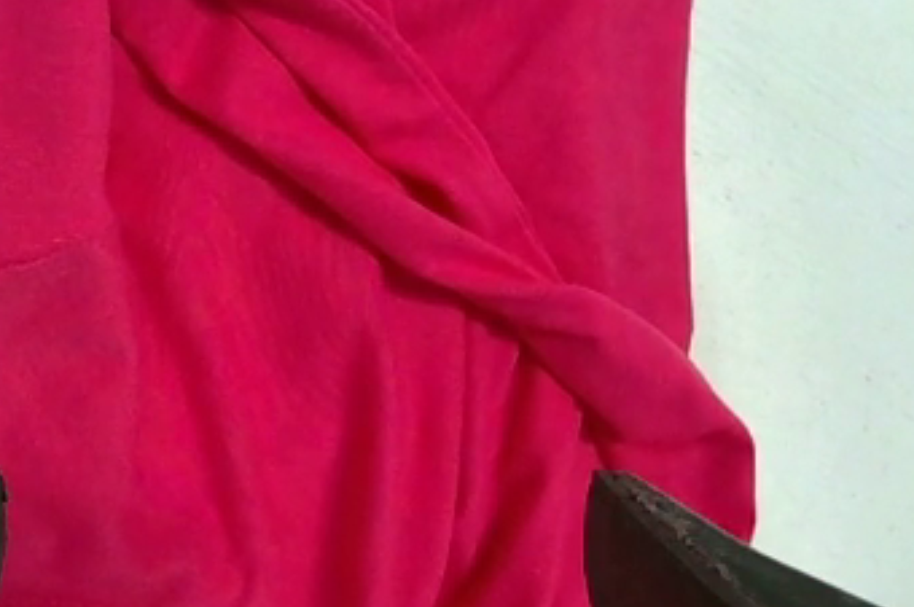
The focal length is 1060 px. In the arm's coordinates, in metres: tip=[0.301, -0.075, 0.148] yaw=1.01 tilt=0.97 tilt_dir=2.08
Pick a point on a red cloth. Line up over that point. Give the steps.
Red cloth: pixel (165, 106)
Where the gripper would land: (12, 408)
Gap right in the picture ≈ 0.039 m
Gap up in the picture ≈ 0.074 m
Picture right, in the arm's axes = (cos(yaw), sin(yaw)) = (cos(1.01), sin(1.01)) = (0.532, 0.847)
Picture up, in the arm's axes = (-sin(yaw), cos(yaw)) = (-0.847, 0.532)
Move = gap right × picture right + gap up × picture up = 0.039 × (0.532, 0.847) + 0.074 × (-0.847, 0.532) = (-0.042, 0.072) m
Goal = tip + move = (0.301, -0.075) + (-0.042, 0.072) = (0.259, -0.003) m
Distance to move = √((-0.042)² + 0.072²) = 0.083 m
Lined up before moving (within 0.02 m)? 0.083 ≥ 0.02, so no
